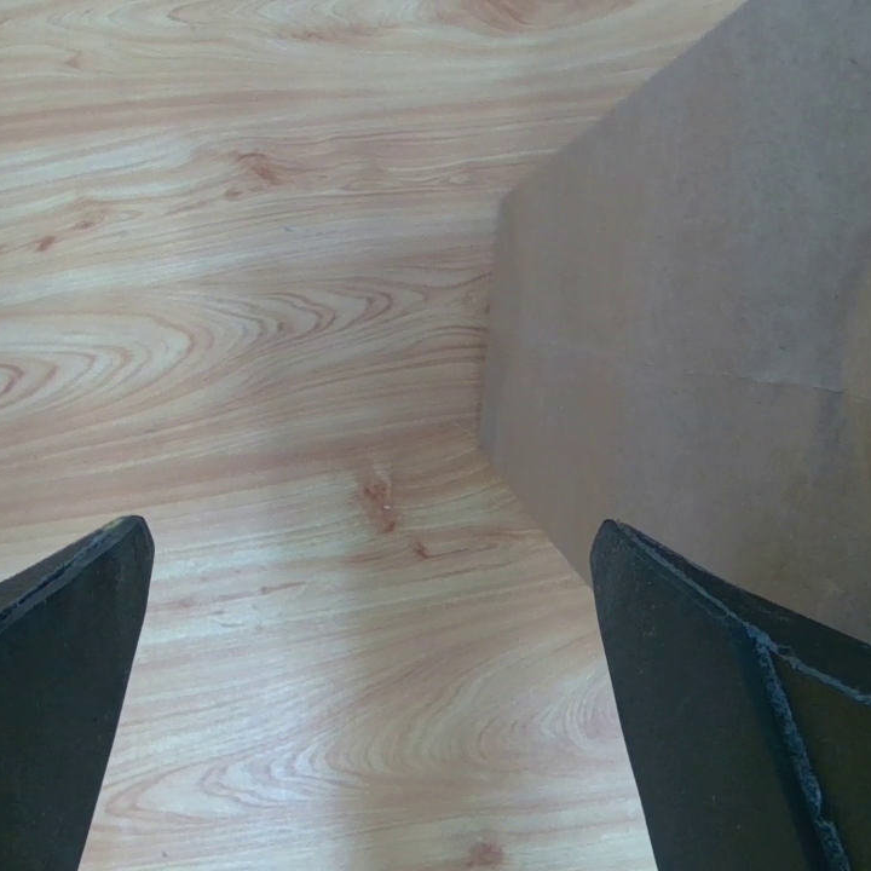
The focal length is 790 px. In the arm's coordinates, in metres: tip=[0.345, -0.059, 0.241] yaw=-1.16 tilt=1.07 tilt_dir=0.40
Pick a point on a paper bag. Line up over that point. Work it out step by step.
Paper bag: pixel (765, 240)
Going straight down, the gripper lands at: (357, 574)
Gap right in the picture: about 0.072 m
Gap up in the picture: about 0.055 m
Picture right, in the arm's axes = (cos(yaw), sin(yaw)) = (cos(-1.16), sin(-1.16)) = (0.399, -0.917)
Picture up, in the arm's axes = (-sin(yaw), cos(yaw)) = (0.917, 0.399)
Move = gap right * picture right + gap up * picture up = 0.072 * (0.399, -0.917) + 0.055 * (0.917, 0.399) = (0.079, -0.044) m
Target = tip + move = (0.345, -0.059) + (0.079, -0.044) = (0.424, -0.103) m
Length of the move = sqrt(0.079^2 + (-0.044)^2) = 0.090 m
Already lined up (within 0.02 m)? 0.090 >= 0.02, so no
